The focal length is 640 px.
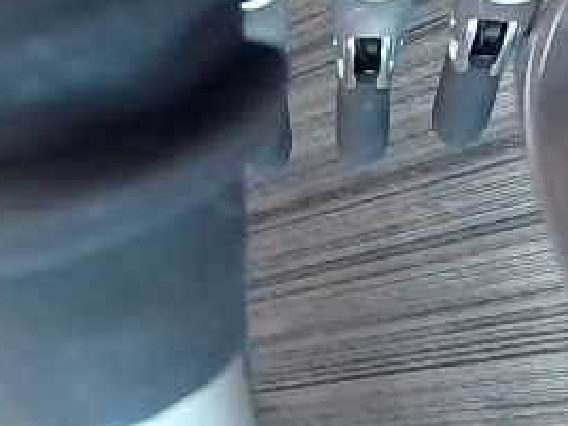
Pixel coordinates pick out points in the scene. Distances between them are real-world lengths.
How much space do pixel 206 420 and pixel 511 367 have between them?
0.588 m

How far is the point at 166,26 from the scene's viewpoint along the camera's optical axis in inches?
1.92

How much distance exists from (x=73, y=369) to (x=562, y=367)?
1.958 feet

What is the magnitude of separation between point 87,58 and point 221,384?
3.0cm

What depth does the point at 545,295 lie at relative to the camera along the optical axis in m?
0.563

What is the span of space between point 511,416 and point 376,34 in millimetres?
527

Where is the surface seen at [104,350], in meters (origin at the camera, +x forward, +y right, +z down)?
(0.049, -0.014, 0.011)

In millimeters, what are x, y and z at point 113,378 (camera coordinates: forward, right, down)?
(50, -14, 13)

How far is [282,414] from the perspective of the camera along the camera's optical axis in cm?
70.4

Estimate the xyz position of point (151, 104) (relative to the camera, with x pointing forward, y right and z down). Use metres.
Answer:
(0.050, -0.010, -0.008)

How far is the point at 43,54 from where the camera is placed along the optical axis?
4.3 cm

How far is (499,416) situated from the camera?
1.949 feet

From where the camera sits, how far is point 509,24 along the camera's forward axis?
0.440 ft

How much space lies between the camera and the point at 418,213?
2.003 feet

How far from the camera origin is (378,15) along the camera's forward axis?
15.3cm

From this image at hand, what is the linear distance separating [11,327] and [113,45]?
21 millimetres

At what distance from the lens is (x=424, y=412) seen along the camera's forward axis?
628 millimetres

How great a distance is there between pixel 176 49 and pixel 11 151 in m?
0.014
